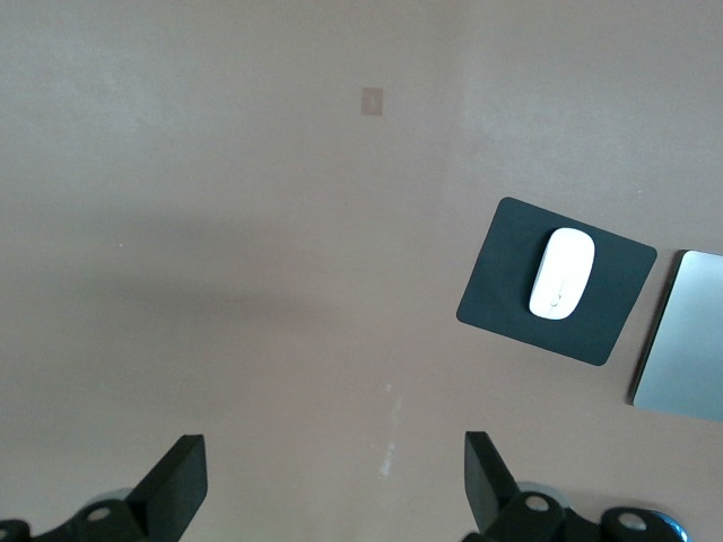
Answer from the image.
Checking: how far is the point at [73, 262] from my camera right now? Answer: 21.0 in.
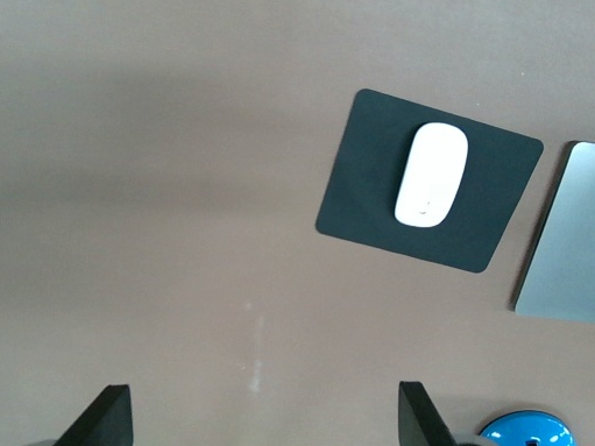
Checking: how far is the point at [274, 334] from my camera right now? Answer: 21.8 in.
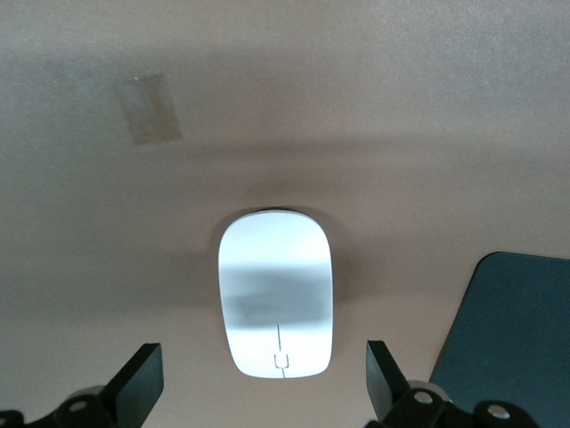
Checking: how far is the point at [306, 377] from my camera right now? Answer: 9.0 in.
